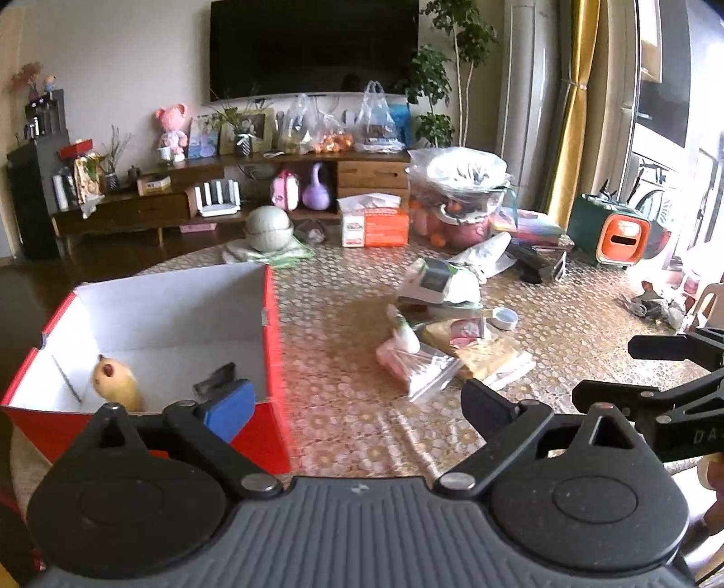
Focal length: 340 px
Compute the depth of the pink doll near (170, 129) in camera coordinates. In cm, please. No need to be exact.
It's roughly 167 cm from the lens.
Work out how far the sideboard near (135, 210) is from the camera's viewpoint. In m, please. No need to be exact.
Somewhere near 1.68 m.
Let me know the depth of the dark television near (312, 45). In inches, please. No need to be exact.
Depth: 59 in.
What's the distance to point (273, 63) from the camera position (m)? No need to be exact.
Roughly 1.54 m.
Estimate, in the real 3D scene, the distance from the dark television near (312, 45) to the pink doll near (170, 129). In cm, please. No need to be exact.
It's about 100 cm.
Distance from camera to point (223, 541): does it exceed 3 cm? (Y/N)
Y.
